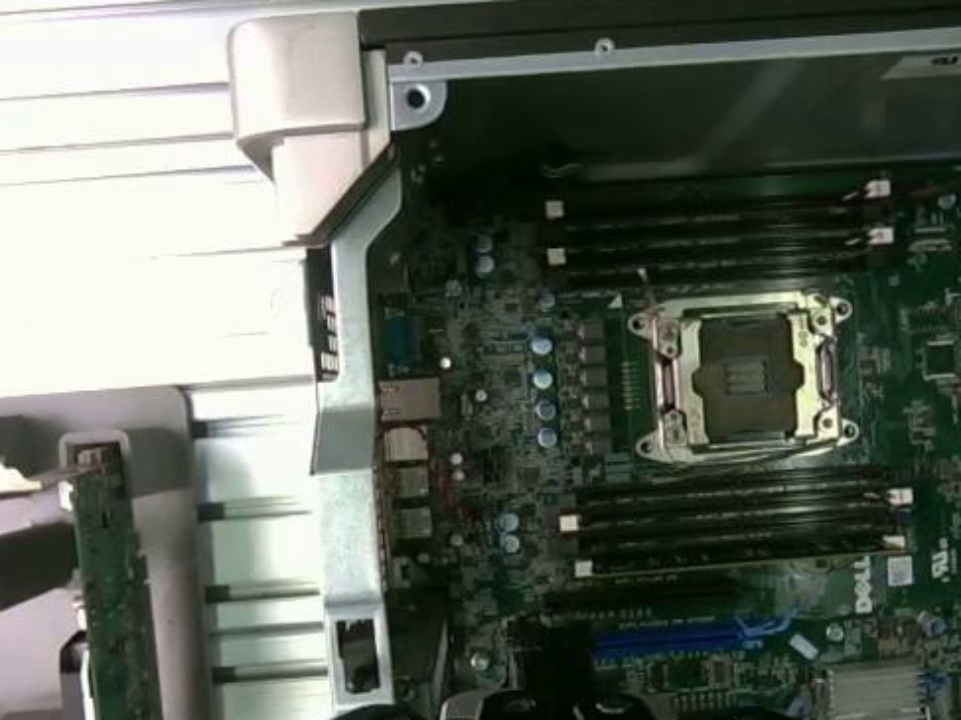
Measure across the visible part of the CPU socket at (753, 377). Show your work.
True span ≈ 8.3 cm
Edge pixels: (653, 383), (837, 372)
Span in the image = √((837 - 653)² + (383 - 372)²) = 184 px
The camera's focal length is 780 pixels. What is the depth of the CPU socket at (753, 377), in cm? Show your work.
Distance = focal length × true span / span in the image = 780 × 8.3 / 184 = 35.2 cm
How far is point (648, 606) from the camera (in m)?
0.35
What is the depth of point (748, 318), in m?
0.35
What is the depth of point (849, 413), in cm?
35.2
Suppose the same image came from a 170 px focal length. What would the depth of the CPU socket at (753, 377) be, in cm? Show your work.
Distance = focal length × true span / span in the image = 170 × 8.3 / 184 = 7.7 cm
